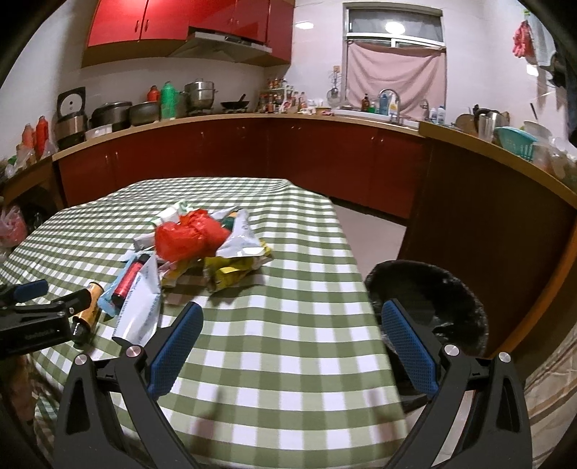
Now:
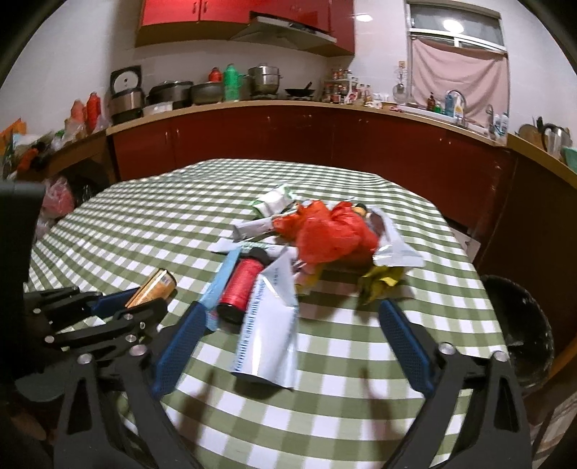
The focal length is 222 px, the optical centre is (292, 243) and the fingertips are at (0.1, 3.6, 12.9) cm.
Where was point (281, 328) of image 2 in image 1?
[145, 308]
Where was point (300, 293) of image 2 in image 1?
[165, 284]
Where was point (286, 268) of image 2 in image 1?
[153, 266]
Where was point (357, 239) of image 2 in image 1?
[201, 238]
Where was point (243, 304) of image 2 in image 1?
[125, 294]
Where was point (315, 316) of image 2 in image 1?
[179, 302]
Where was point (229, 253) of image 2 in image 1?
[129, 260]
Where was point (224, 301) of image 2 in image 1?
[115, 293]
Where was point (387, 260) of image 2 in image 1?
[227, 252]
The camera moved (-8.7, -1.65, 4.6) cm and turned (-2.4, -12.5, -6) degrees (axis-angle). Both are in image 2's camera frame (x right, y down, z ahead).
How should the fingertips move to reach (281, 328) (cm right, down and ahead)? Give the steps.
Same point in image 1: (145, 308)
Lens distortion: too large to triangulate
Estimated depth ≈ 13.6 cm
Right of the camera ≈ -0.7 cm
Down from the camera ≈ 5.5 cm
Offset = (right, down, depth) − fingertips = (-0.7, 5.5, 13.6) − (0.1, 3.6, 12.9) = (-0.8, 1.9, 0.7) cm
Would the fingertips close on that exact spot? no
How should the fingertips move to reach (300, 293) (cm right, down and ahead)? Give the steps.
Same point in image 1: (165, 284)
Lens distortion: too large to triangulate
Estimated depth ≈ 17.2 cm
Right of the camera = (x − centre x) × depth ÷ focal length = (300 − 292) × 17.2 ÷ 222 = 0.6 cm
Down from the camera = (y − centre y) × depth ÷ focal length = (293 − 243) × 17.2 ÷ 222 = 3.9 cm
Offset = (right, down, depth) − fingertips = (0.6, 3.9, 17.2) − (0.1, 3.6, 12.9) = (0.5, 0.3, 4.3) cm
Would the fingertips close on that exact spot? no
